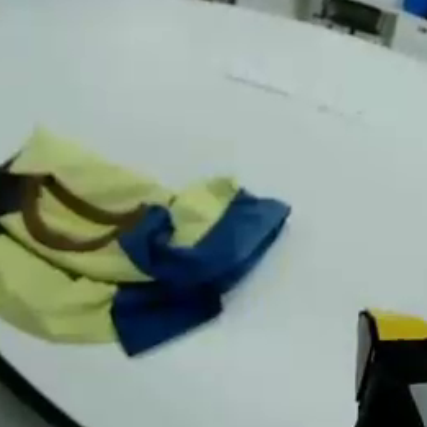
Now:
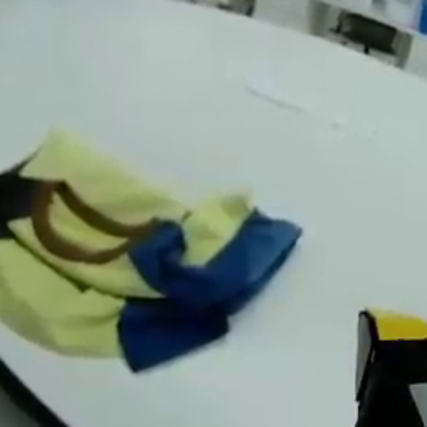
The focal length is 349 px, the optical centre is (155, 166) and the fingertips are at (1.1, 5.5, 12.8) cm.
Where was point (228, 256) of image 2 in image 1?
[215, 236]
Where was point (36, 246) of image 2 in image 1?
[27, 239]
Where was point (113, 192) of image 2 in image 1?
[100, 181]
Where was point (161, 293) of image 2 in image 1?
[151, 277]
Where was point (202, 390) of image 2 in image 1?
[197, 371]
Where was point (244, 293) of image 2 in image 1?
[234, 273]
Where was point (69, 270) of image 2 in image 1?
[60, 260]
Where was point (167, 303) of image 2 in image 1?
[158, 286]
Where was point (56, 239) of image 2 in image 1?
[46, 231]
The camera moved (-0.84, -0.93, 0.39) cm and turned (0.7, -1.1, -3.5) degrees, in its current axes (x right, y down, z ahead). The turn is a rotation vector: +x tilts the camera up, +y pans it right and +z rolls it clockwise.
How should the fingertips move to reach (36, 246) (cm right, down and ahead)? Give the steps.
In image 1: (27, 239)
Lens distortion: significant, but it mostly cancels in the depth
Without the rotation = (27, 239) rotated by (-0.7, 1.1, 3.5) degrees = (30, 235)
Disparity in y = 235 - 246 = -11 px
Pixels from centre = 235 - 166 = 69 px
Depth = (focal length * move down - pixels from centre * move ahead) / disparity = (349 * (-0.93) - 69 * 0.39) / (-11) = (-324.57 - 26.91) / (-11) = -351.48 / (-11) = 32.0 cm
Right of the camera: about -11.5 cm
Down from the camera: about 7.8 cm
From the fingertips = (right, down, depth) - fingertips = (-11.5, 7.8, 32.0) - (1.1, 5.5, 12.8) = (-12.6, 2.3, 19.2) cm
Between the fingers? no
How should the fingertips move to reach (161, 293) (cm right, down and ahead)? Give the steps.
In image 1: (151, 277)
Lens distortion: too large to triangulate
Depth: about 25.4 cm
Right of the camera: about 0.4 cm
Down from the camera: about 9.7 cm
From the fingertips = (right, down, depth) - fingertips = (0.4, 9.7, 25.4) - (1.1, 5.5, 12.8) = (-0.7, 4.2, 12.6) cm
Between the fingers? no
